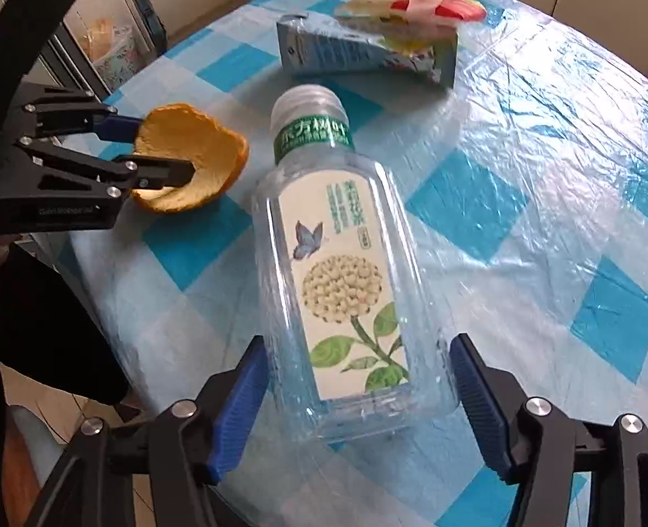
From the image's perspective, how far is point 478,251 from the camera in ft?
0.515

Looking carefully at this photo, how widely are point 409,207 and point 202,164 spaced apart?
11.9cm

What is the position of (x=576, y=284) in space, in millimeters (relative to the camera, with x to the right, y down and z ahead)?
(132, 12, 141)

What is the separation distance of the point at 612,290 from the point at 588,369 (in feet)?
0.161

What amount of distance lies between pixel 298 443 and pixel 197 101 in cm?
24.3

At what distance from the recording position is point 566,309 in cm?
13.7

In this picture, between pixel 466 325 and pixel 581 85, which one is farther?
pixel 581 85

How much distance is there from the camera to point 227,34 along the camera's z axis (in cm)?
26.9

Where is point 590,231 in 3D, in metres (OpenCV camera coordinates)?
(0.153, -0.018, 0.150)

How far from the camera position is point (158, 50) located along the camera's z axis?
2.680 feet

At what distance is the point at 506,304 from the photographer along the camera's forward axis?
144mm

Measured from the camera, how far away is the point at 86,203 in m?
0.114

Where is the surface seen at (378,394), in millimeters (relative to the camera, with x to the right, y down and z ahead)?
(15, 37, 90)

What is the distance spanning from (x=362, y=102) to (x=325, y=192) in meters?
0.129

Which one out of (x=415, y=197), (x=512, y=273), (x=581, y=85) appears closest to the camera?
(x=512, y=273)

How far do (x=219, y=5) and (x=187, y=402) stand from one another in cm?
146.5

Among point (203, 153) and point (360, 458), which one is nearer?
point (360, 458)

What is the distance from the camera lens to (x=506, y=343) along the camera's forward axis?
0.137m

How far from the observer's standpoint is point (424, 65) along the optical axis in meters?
0.178

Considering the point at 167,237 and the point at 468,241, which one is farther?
the point at 167,237

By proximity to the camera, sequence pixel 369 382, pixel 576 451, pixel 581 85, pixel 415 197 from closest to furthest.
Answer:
pixel 576 451 < pixel 369 382 < pixel 415 197 < pixel 581 85

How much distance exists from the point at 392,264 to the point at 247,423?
6.4cm

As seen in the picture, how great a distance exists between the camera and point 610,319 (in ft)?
0.424
